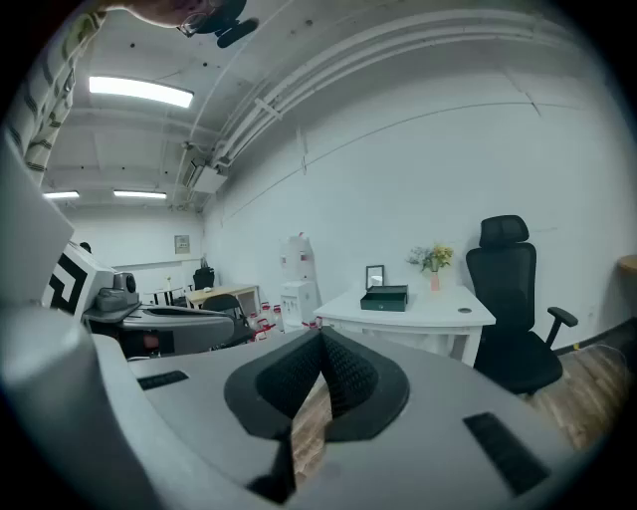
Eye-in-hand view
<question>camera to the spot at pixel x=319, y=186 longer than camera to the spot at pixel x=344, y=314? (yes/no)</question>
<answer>yes</answer>
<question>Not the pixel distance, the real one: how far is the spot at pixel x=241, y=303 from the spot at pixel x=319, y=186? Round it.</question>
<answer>8 feet</answer>
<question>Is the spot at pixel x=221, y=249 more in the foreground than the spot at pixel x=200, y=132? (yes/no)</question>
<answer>no</answer>
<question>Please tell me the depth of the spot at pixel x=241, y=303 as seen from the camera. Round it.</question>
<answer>8 feet</answer>
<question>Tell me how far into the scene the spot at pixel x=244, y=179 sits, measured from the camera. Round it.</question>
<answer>8 feet</answer>
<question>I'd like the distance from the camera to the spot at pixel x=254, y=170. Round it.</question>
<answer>7 feet</answer>
